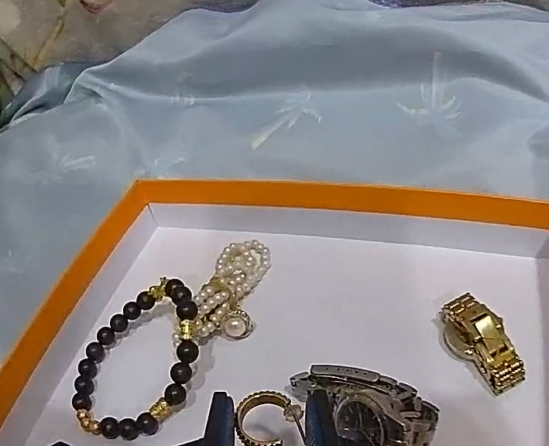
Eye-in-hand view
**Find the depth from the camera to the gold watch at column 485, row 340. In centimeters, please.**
About 15.5 cm.

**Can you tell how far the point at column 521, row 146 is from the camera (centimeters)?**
That's 21.8 cm.

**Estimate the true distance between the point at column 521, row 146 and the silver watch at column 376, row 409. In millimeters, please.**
About 157 mm, straight-line.

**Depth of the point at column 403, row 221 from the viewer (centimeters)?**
20.4 cm or so.

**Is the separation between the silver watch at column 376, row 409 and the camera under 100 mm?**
No

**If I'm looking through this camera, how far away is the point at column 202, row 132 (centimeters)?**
Depth: 30.2 cm.

